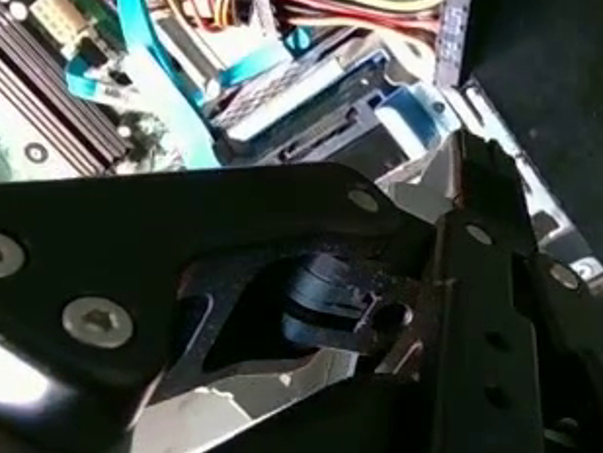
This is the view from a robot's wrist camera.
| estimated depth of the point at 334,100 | 20.9 centimeters |
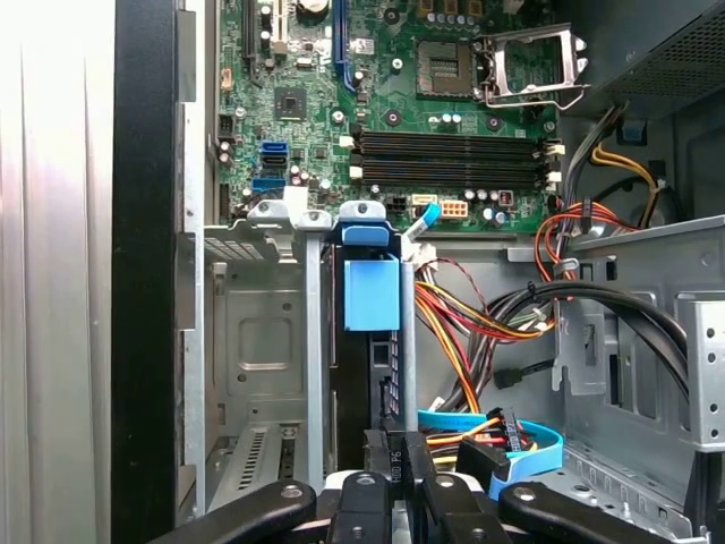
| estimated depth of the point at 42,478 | 29.2 centimeters |
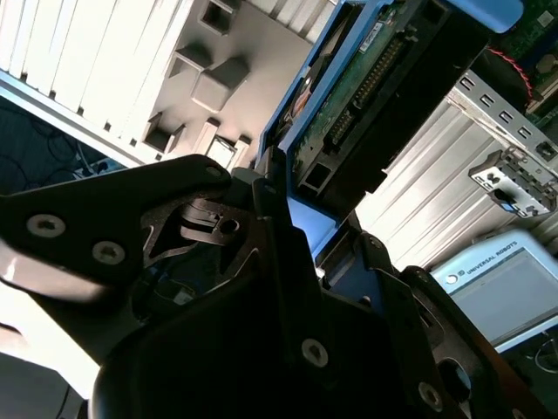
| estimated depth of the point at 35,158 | 142.9 centimeters |
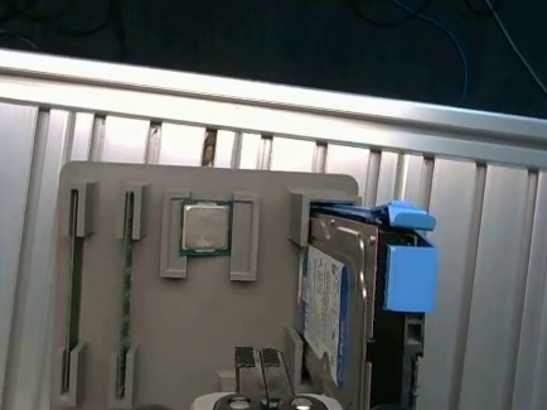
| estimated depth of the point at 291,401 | 12.4 centimeters |
